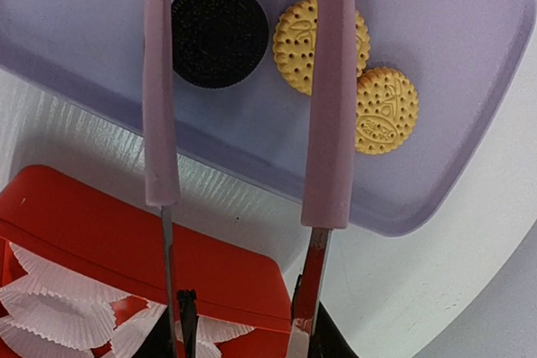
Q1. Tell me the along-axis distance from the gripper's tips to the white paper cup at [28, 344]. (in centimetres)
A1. Still 2.7 cm.

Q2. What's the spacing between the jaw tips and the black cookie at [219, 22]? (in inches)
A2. About 4.2 in from the black cookie at [219, 22].

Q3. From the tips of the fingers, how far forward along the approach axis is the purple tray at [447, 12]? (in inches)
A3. Still 4.0 in.

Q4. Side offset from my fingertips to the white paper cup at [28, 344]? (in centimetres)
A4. My estimate is 18.0 cm to the left.

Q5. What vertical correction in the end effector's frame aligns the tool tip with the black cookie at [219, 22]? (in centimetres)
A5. The gripper should go 7.9 cm up.

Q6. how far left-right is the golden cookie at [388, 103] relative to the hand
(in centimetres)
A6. Probably 7.7 cm to the right.

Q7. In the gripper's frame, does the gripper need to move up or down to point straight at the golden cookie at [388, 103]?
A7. Move the gripper up.

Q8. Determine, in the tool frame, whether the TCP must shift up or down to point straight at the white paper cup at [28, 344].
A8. Move the gripper down.

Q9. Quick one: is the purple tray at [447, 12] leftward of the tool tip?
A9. no

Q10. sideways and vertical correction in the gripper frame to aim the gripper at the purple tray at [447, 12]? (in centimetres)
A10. Shift 12.3 cm to the right and 9.4 cm up.

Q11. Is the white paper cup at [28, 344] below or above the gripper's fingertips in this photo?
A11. The white paper cup at [28, 344] appears below the gripper's fingertips in the photo.

